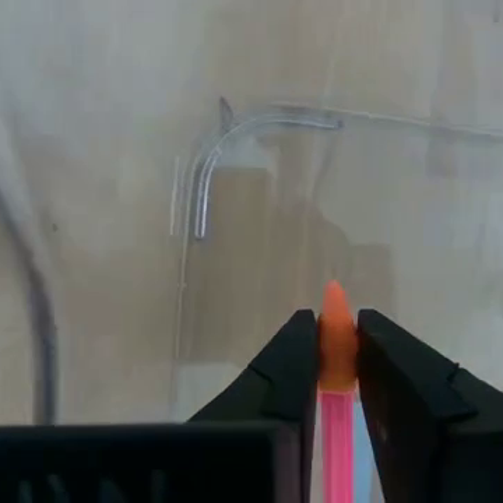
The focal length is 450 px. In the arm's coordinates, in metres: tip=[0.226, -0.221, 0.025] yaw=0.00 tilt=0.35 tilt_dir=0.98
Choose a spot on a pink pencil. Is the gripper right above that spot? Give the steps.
Pink pencil: pixel (334, 366)
Where the gripper would land: (302, 309)
Error right in the picture ≈ -0.004 m
Error up in the picture ≈ -0.003 m
Picture right, in the arm's axes = (cos(yaw), sin(yaw)) = (cos(0.00), sin(0.00)) = (1.000, 0.000)
Picture up, in the arm's axes = (-sin(yaw), cos(yaw)) = (0.000, 1.000)
Move = error right × picture right + error up × picture up = -0.004 × (1.000, 0.000) + (-0.003) × (0.000, 1.000) = (-0.004, -0.003) m
New position = tip + move = (0.226, -0.221) + (-0.004, -0.003) = (0.222, -0.224) m
Length of the move = √((-0.004)² + (-0.003)²) = 0.005 m
Lined up (within 0.02 m)? 0.005 < 0.02, so yes
